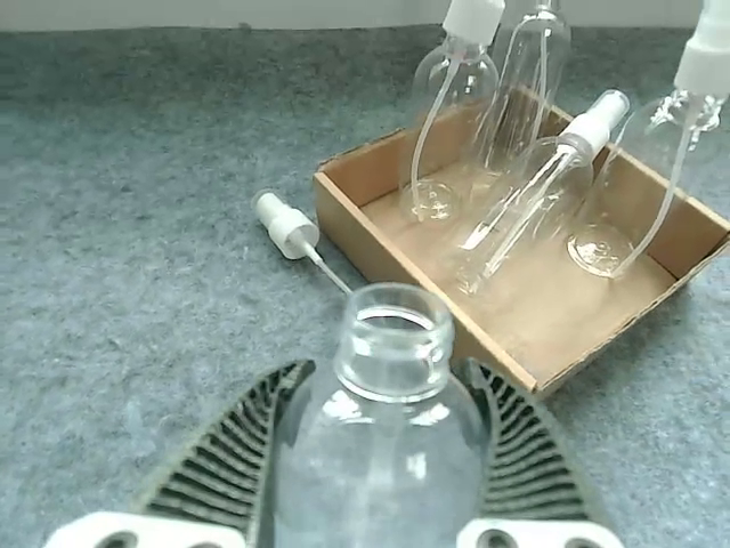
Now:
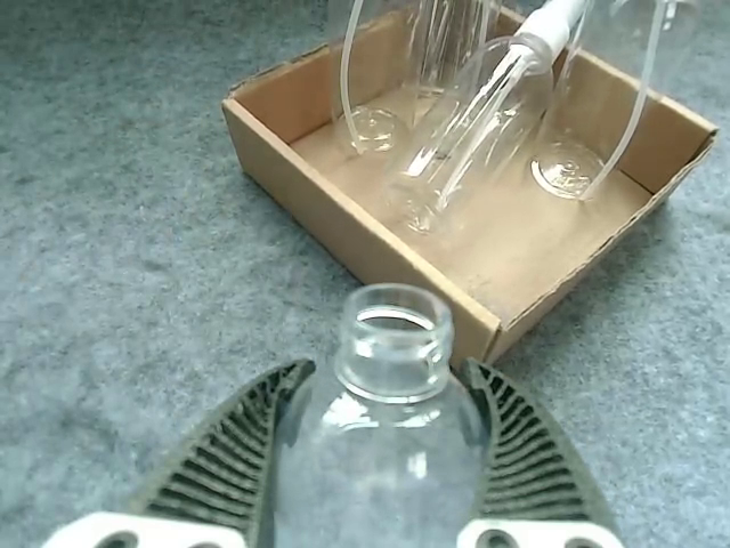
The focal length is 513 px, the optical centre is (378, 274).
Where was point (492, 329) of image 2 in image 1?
[528, 386]
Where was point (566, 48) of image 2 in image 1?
[606, 147]
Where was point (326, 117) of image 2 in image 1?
[394, 185]
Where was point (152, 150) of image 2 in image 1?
[247, 200]
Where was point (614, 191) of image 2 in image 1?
[642, 272]
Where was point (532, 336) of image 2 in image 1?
[559, 393]
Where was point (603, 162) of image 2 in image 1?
[633, 246]
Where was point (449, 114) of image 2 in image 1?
[502, 195]
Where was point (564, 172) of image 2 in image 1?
[596, 252]
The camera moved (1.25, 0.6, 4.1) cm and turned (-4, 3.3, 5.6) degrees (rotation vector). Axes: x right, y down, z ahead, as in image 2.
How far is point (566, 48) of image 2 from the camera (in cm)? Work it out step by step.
In image 1: (606, 147)
Lens distortion: small
Without the rotation = (606, 147) rotated by (4, -3.3, -5.6) degrees = (561, 91)
Shift in y = 91 − 48 = 43 px
Pixels from centre = 91 − 274 = -183 px
Depth = (focal length × move down − pixels from centre × move ahead) / shift = (513 × 0.6 − (-183) × 4.1) / 43 = (307.8 − (-750.3)) / 43 = 1058.1 / 43 = 24.6 cm
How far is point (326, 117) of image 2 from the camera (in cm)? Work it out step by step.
In image 1: (394, 185)
Lens distortion: small
Without the rotation = (394, 185) rotated by (4, -3.3, -5.6) degrees = (354, 148)
Shift in y = 148 − 117 = 31 px
Pixels from centre = 148 − 274 = -126 px
Depth = (focal length × move down − pixels from centre × move ahead) / shift = (513 × 0.6 − (-126) × 4.1) / 31 = (307.8 − (-516.6)) / 31 = 824.4 / 31 = 26.6 cm
